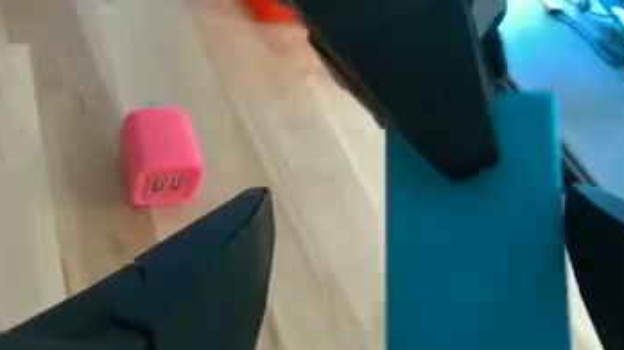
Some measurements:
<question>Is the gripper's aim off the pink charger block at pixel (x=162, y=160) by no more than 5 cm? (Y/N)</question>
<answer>N.</answer>
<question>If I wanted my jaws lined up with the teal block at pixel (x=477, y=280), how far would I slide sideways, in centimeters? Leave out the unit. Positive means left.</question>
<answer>-0.8</answer>
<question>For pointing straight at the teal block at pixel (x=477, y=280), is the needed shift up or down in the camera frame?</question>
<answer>down</answer>
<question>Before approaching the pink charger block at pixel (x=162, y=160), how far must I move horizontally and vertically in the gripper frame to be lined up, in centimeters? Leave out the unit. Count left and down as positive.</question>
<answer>11.5, 6.9</answer>
